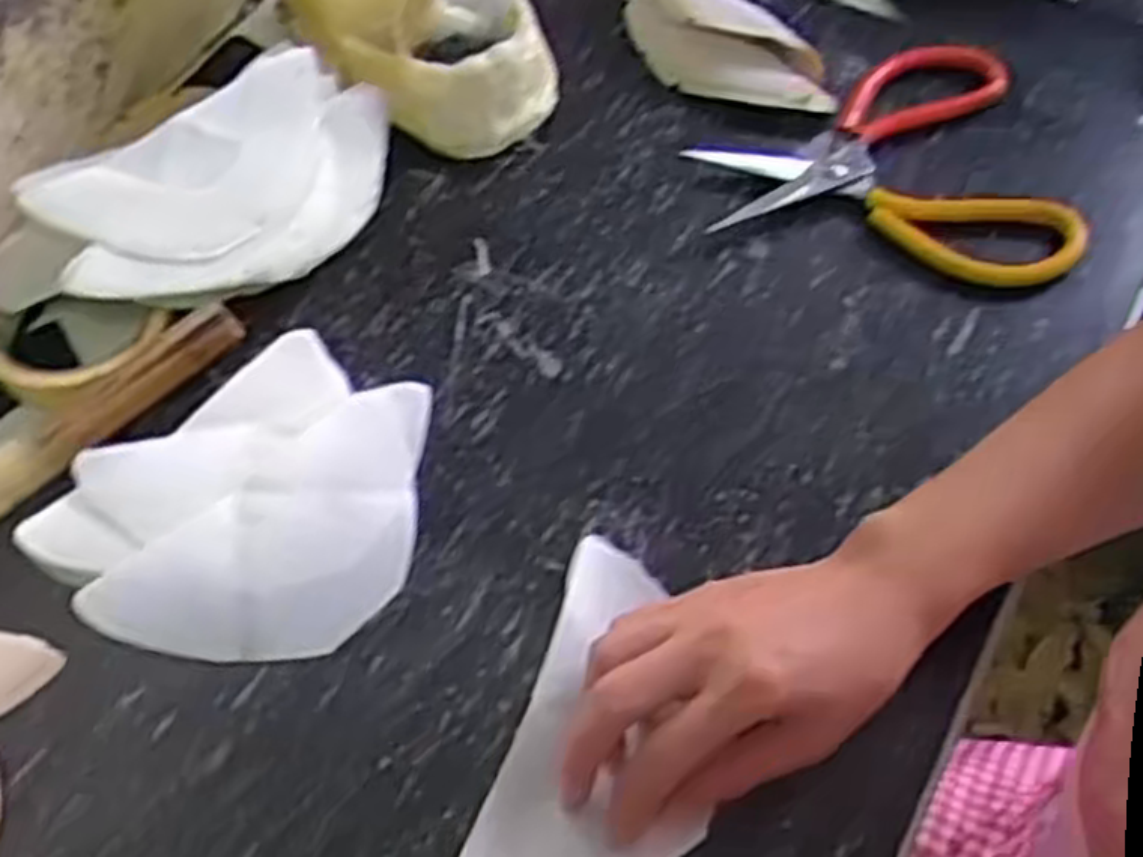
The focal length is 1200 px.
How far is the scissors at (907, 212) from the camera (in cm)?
61.8
